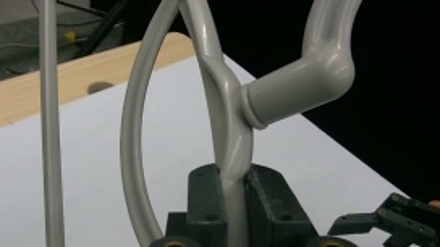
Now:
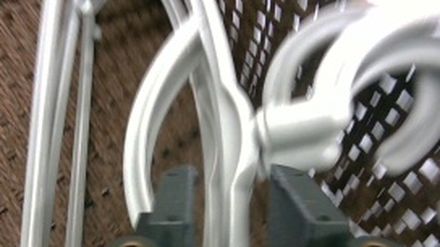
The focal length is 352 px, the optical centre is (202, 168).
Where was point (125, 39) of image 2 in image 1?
out of view
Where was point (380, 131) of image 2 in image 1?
out of view
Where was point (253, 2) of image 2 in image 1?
out of view
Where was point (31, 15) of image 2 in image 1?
out of view
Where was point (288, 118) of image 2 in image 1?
moved
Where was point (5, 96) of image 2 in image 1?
out of view
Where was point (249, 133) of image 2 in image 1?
moved
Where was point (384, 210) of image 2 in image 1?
out of view
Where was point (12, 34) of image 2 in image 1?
out of view
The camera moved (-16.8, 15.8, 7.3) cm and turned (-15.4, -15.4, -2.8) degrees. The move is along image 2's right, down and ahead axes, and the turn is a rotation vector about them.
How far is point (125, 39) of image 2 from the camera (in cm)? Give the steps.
Match in image 1: out of view, so can't triangulate
Estimated depth ≈ 25.2 cm
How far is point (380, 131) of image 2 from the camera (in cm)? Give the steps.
Match in image 1: out of view, so can't triangulate
Estimated depth ≈ 15.5 cm
